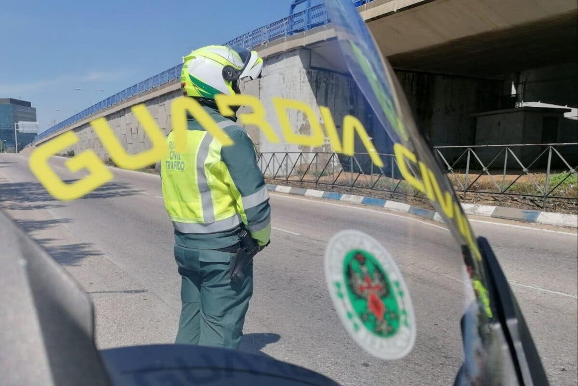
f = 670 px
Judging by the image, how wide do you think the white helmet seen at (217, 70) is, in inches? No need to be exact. Measured across, the white helmet seen at (217, 70) comes to 8 inches.
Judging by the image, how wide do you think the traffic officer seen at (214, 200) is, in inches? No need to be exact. Measured across, the traffic officer seen at (214, 200) comes to 18 inches.
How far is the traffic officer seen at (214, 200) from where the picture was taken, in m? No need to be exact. The estimated depth of the traffic officer seen at (214, 200) from the camera is 3.04 metres.
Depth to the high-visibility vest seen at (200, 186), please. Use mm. Along the camera's viewing axis, the high-visibility vest seen at (200, 186) is 2961 millimetres out.
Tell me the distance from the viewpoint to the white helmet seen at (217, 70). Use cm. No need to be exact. The white helmet seen at (217, 70) is at a depth of 273 centimetres.
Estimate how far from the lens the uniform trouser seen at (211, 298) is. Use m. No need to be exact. The range from the camera to the uniform trouser seen at (211, 298) is 3.20 metres.
